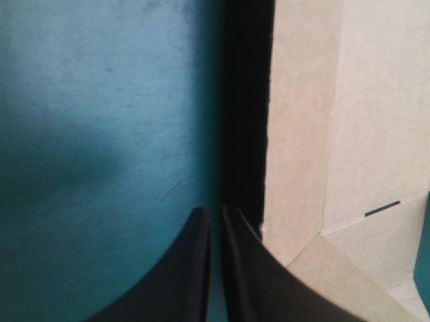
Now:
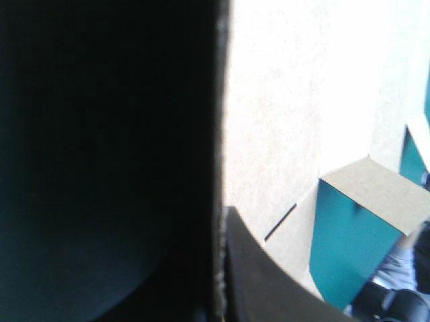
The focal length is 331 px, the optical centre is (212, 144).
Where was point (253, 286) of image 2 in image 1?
on the gripper
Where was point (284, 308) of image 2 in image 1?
on the gripper
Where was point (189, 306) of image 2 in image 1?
on the gripper
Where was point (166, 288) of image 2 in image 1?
on the gripper
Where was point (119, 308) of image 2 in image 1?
on the gripper
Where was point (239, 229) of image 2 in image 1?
on the gripper
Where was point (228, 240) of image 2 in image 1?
on the gripper
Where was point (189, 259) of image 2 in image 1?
on the gripper
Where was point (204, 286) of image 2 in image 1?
on the gripper
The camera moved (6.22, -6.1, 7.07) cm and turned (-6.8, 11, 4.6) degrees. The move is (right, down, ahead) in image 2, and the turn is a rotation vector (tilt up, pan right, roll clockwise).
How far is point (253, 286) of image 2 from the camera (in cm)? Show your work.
Match in image 1: it moves with the camera, so can't triangulate
Depth ≈ 7.0 cm
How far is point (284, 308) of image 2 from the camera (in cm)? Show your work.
Match in image 1: it moves with the camera, so can't triangulate
Depth ≈ 6.1 cm
